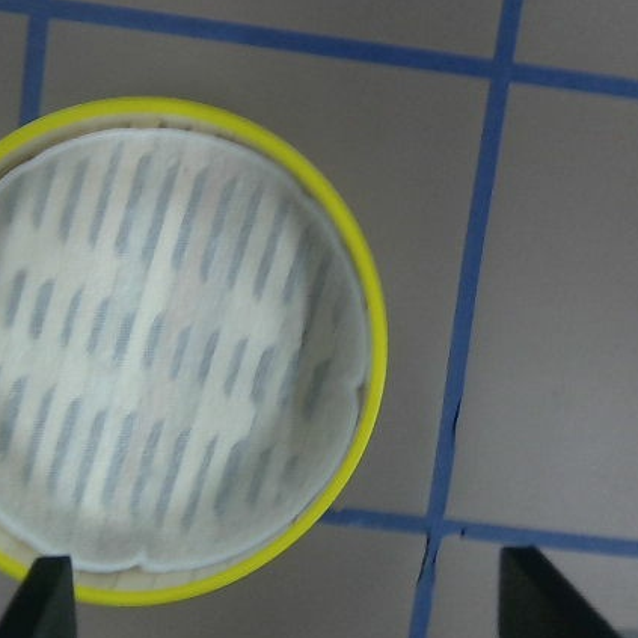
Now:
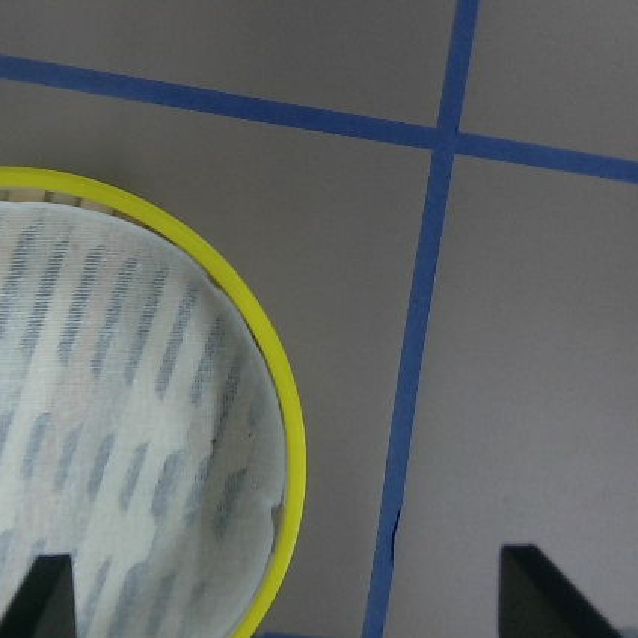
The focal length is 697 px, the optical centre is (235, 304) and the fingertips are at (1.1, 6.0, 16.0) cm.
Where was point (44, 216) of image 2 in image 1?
[159, 142]
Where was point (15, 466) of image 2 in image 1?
[138, 359]
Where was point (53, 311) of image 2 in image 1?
[168, 225]
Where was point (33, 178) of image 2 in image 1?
[159, 107]
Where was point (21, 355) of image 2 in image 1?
[142, 263]
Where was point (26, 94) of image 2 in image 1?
[134, 40]
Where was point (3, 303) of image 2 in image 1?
[126, 219]
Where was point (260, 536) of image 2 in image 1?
[344, 414]
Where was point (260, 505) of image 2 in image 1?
[344, 388]
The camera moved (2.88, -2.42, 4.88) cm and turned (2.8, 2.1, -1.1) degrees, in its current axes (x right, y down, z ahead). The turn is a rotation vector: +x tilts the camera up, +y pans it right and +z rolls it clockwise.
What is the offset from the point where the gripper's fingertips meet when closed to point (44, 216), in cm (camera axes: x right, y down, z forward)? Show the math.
Match in image 1: (159, 142)
Lens distortion: small
With the camera's turn undone = (159, 142) rotated by (-2.8, -2.1, 1.1) degrees = (137, 175)
Parallax in x = 137 - 44 = 93 px
Pixels from centre = 137 - 235 = -98 px
Depth = (focal length * move right - pixels from centre * move ahead) / parallax = (697 * 2.88 - (-98) * 4.88) / 93 = (2007.36 - (-478.24)) / 93 = 2485.6 / 93 = 26.7 cm
Right of the camera = (x - centre x) * depth / focal length = (44 - 235) * 26.7 / 697 = -7.3 cm
Down from the camera = (y - centre y) * depth / focal length = (216 - 304) * 26.7 / 697 = -3.4 cm
Offset = (right, down, depth) - fingertips = (-7.3, -3.4, 26.7) - (1.1, 6.0, 16.0) = (-8.4, -9.4, 10.7) cm
Would the fingertips close on that exact spot? no
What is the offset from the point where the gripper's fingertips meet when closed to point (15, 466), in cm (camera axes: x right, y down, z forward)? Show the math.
Match in image 1: (138, 359)
Lens distortion: small
With the camera's turn undone = (138, 359) rotated by (-2.8, -2.1, 1.1) degrees = (110, 392)
Parallax in x = 110 - 15 = 95 px
Pixels from centre = 110 - 235 = -125 px
Depth = (focal length * move right - pixels from centre * move ahead) / parallax = (697 * 2.88 - (-125) * 4.88) / 95 = (2007.36 - (-610)) / 95 = 2617.36 / 95 = 27.6 cm
Right of the camera = (x - centre x) * depth / focal length = (15 - 235) * 27.6 / 697 = -8.7 cm
Down from the camera = (y - centre y) * depth / focal length = (466 - 304) * 27.6 / 697 = 6.4 cm
Offset = (right, down, depth) - fingertips = (-8.7, 6.4, 27.6) - (1.1, 6.0, 16.0) = (-9.8, 0.4, 11.6) cm
Would the fingertips close on that exact spot? no
